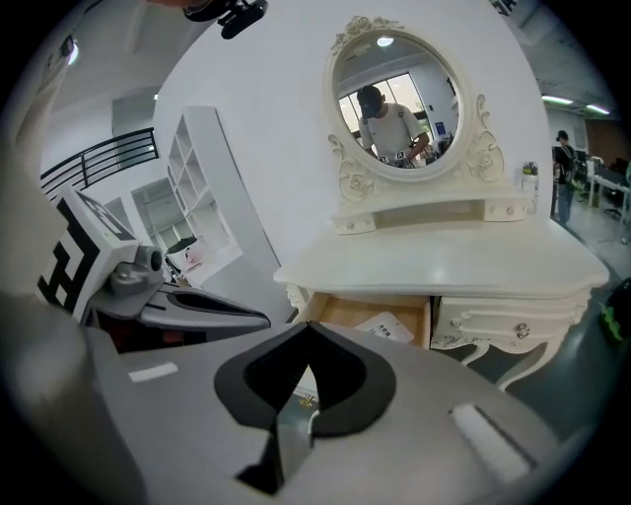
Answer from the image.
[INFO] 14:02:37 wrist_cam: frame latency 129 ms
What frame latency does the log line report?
129 ms
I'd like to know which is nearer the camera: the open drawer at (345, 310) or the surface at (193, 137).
the open drawer at (345, 310)
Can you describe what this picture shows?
A wide-angle view from a gripper facing a white vanity table with an ornate round mirror in a large indoor room, with a person reflected in the mirror.
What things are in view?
Vanity table, mirror, drawers, shelves, railing, grippers, people
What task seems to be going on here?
Putting an item in or taking it from a drawer
